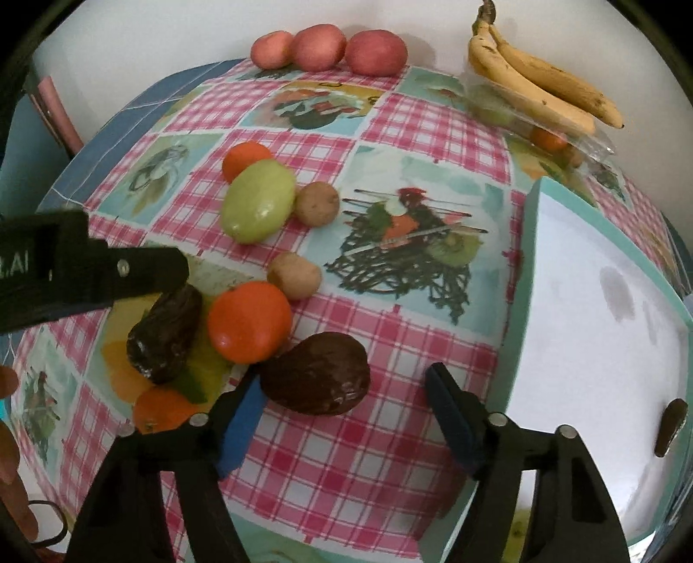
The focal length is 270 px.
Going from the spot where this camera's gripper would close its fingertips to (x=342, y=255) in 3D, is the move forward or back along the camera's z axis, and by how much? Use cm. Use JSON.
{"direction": "forward", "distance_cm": 2.0}

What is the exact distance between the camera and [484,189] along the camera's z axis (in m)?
0.165

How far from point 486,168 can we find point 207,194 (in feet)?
0.718

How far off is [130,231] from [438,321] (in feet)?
0.784

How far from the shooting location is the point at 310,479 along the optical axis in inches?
4.13

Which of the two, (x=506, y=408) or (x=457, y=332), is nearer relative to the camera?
(x=506, y=408)

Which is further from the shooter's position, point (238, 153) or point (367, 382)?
point (238, 153)

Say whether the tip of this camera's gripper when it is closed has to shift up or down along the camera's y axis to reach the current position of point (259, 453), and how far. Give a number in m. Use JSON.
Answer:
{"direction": "down", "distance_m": 0.040}

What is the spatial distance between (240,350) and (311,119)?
0.206 m

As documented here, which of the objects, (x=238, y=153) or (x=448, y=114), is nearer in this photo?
(x=238, y=153)

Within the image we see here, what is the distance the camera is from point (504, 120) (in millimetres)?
192

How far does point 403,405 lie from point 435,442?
2.6 cm

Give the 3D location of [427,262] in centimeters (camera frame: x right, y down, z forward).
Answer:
(4.7, -2.0, 14.7)

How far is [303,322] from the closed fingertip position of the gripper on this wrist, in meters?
0.033

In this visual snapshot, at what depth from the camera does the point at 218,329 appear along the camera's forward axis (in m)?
0.104

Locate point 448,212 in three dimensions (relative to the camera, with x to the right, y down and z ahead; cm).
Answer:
(6.8, -5.6, 16.0)

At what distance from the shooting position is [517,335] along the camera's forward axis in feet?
0.333

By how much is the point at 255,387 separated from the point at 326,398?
3.0 centimetres

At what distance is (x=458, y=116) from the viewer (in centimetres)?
21.1

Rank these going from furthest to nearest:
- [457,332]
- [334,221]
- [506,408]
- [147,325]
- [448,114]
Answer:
[448,114] > [334,221] > [457,332] > [147,325] > [506,408]

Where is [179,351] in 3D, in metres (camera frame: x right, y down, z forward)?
(-0.080, 0.026, 0.110)

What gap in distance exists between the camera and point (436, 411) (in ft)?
0.328

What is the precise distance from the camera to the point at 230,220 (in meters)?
0.129

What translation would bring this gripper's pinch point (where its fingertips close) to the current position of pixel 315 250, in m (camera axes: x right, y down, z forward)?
(-0.018, -0.063, 0.022)

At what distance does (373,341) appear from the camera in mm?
130

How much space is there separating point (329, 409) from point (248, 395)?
3.2cm

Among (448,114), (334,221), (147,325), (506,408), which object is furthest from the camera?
(448,114)
